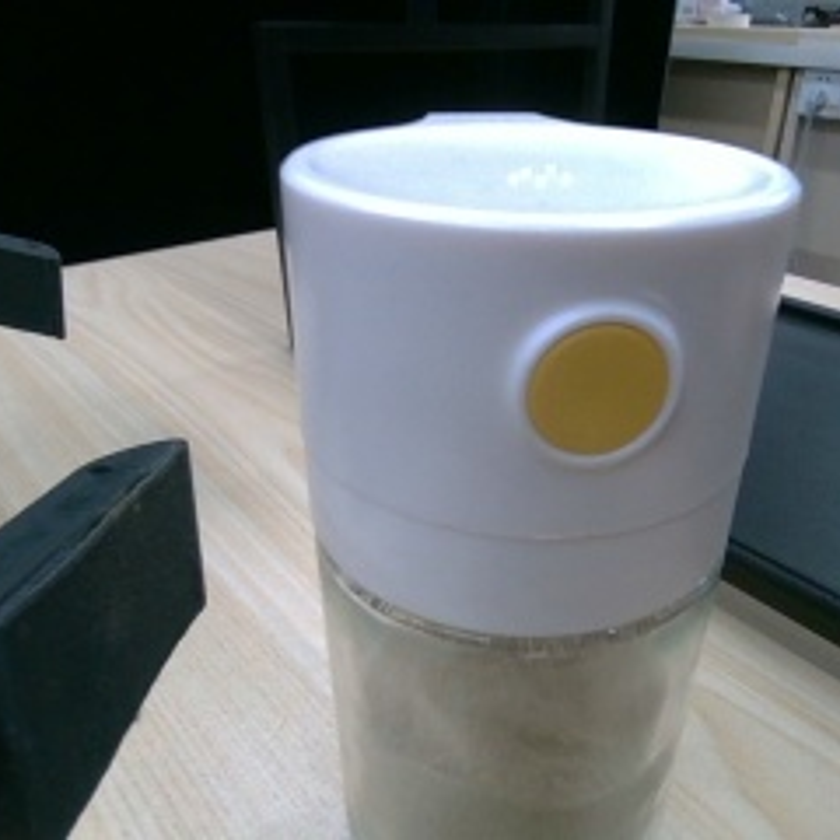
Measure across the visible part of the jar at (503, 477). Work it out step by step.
Actual size ≈ 5.7 cm
Endpoints: (309, 477), (740, 477)
Size in pixels = 740 − 309 = 431 px
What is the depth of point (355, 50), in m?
0.31
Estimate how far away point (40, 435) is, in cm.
30.2
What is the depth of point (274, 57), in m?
0.30
